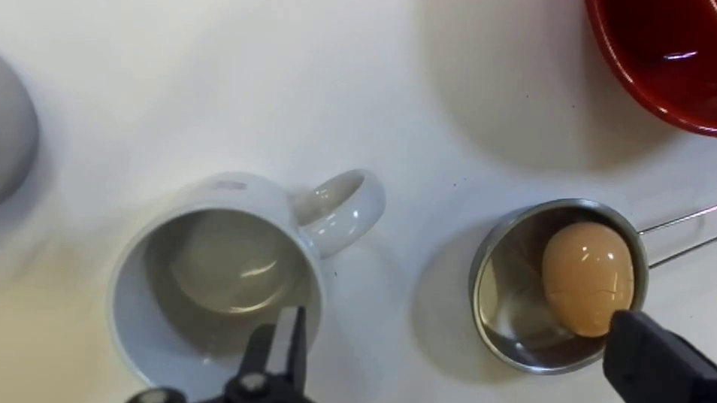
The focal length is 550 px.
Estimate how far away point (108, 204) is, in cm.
28.6
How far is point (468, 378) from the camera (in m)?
0.328
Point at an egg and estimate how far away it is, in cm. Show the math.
Pixel: (588, 261)
Edge pixels: (588, 222), (588, 337)
Apparent size = 337 − 222 = 115 px
Actual size ≈ 6.0 cm
Depth = focal length × actual size / apparent size = 550 × 6.0 / 115 = 28.7 cm
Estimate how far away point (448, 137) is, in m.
0.291
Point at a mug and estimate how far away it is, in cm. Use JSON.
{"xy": [217, 267], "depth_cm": 29.4}
